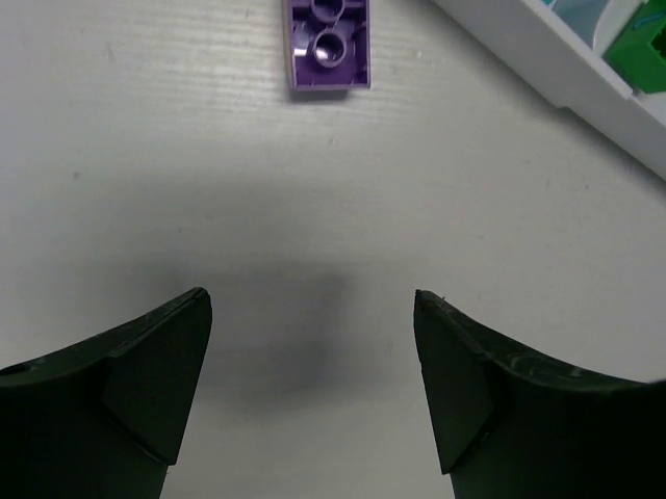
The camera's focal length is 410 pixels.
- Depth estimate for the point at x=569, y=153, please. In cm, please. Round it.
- 21 cm.
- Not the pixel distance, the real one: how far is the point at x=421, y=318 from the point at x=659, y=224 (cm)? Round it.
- 19 cm.
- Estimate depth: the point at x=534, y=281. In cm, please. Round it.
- 23 cm.
